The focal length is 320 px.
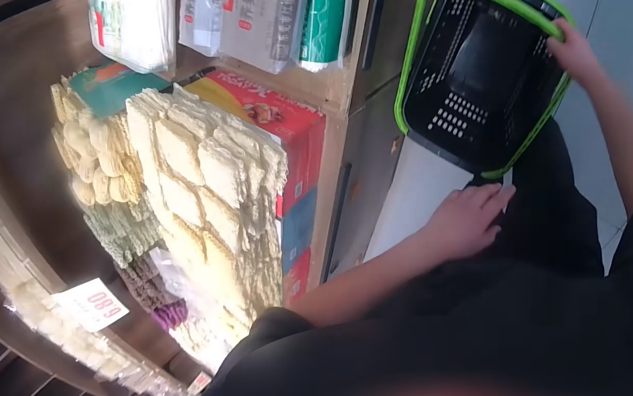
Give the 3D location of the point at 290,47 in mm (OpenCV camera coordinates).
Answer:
(-44, -229, 444)

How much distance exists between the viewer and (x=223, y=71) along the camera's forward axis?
2.394ft

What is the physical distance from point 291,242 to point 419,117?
20.09 inches

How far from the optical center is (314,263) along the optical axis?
1.00 meters

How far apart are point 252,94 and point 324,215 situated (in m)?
0.36

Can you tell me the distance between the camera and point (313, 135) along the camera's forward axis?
0.65 metres

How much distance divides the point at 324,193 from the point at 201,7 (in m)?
0.52

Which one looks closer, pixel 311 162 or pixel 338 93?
pixel 338 93

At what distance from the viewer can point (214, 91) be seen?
667mm

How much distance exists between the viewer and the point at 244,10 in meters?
0.42

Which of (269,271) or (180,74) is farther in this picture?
(269,271)

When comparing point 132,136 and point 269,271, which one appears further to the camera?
point 269,271

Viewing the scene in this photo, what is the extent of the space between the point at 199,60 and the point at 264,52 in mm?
368

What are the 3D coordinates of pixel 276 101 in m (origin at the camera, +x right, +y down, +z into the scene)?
(-0.090, -0.211, 0.669)

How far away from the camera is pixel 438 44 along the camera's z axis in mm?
731

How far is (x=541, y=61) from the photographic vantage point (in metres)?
0.77

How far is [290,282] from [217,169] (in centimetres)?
54.8

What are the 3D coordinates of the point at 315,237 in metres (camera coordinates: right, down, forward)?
(-0.003, 0.115, 0.926)

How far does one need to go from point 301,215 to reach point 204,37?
497mm

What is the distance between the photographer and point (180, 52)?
651 millimetres

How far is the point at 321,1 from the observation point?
0.42 m
